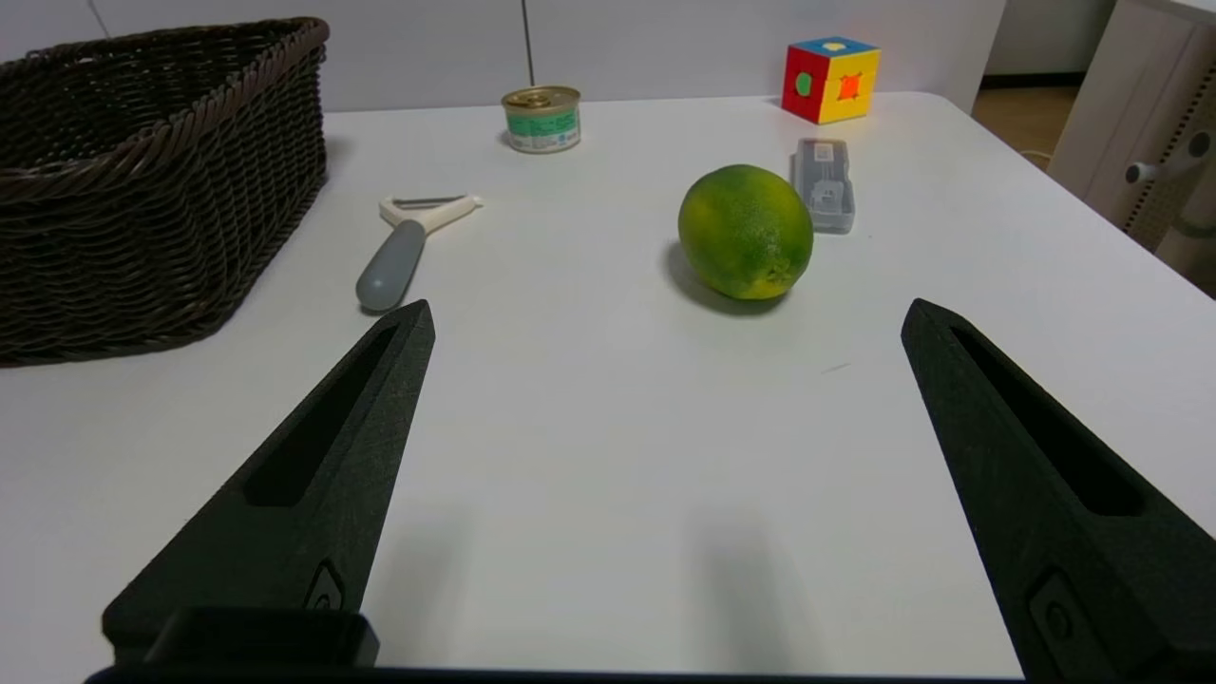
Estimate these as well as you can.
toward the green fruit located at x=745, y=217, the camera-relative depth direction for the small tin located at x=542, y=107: closer
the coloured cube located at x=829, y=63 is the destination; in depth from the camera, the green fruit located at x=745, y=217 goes farther
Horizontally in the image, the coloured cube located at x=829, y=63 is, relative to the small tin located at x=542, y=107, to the right.
